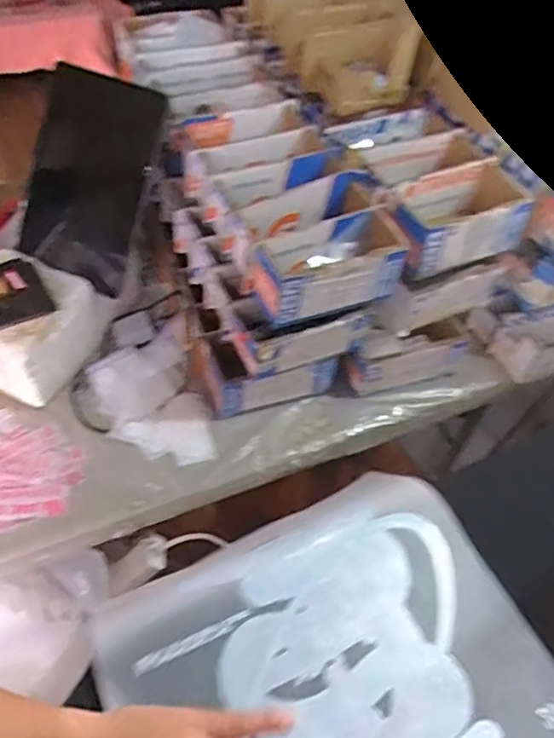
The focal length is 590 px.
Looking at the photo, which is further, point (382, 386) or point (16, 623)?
point (382, 386)

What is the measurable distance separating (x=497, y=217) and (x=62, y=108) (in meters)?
0.568

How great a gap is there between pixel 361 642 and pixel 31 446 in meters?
0.449

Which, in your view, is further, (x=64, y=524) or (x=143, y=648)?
(x=64, y=524)

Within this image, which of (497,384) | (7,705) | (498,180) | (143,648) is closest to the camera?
(7,705)

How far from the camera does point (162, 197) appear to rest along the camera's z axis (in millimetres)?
837

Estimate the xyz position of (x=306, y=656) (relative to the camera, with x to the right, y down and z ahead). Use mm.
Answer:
(23, 223, 460)

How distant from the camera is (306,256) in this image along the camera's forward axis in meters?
0.655

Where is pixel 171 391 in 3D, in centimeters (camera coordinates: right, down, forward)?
(-13.7, 2.9, 76.9)

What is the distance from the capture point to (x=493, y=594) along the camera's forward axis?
501mm

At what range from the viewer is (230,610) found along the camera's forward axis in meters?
0.476

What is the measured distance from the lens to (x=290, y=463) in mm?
736

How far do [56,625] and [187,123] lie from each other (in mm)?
620

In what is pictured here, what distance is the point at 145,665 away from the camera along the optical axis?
450 mm

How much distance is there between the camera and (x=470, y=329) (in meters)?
0.855

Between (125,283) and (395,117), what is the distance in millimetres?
429

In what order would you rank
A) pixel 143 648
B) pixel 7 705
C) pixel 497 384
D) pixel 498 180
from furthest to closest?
1. pixel 497 384
2. pixel 498 180
3. pixel 143 648
4. pixel 7 705

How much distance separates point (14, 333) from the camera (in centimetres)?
68.3

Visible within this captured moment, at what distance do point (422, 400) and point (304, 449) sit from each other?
0.183 m

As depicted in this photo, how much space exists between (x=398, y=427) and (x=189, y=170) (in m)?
0.422

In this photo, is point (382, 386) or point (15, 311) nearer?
point (15, 311)

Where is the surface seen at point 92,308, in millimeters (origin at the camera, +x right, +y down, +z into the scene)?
(-238, -79, 765)

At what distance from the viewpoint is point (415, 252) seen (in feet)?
2.296
